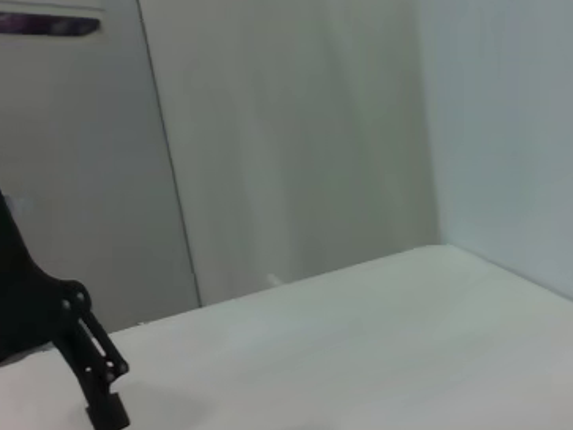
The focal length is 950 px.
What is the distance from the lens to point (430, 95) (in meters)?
0.865

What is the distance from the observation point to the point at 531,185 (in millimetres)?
745

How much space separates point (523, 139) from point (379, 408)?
0.254 metres

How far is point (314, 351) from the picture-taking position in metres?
0.719

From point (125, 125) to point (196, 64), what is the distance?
294mm

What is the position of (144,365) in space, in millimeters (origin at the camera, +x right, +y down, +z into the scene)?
(-107, 114, 737)

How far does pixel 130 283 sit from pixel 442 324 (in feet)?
4.859

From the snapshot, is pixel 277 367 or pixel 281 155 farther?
pixel 281 155

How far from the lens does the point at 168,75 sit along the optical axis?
2.019 metres

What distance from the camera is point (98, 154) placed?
6.722 ft

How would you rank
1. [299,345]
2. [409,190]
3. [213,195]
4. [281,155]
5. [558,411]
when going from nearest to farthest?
[558,411] → [299,345] → [409,190] → [281,155] → [213,195]

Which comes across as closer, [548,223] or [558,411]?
[558,411]

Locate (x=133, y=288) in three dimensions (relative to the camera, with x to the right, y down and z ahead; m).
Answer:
(-0.335, 0.161, 2.137)

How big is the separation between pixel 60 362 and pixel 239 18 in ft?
3.079

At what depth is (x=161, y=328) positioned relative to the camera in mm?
800

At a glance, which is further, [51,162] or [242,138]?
[51,162]

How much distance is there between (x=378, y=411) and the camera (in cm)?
62.2

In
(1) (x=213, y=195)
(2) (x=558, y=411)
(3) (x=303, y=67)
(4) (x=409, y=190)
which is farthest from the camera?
(1) (x=213, y=195)

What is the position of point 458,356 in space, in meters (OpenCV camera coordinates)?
(0.123, 0.101, 0.677)

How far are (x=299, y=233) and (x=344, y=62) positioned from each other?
38.1cm

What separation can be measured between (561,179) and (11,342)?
1.392ft

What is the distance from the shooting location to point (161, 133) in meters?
2.087

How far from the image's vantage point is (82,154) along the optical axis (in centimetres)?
203.9
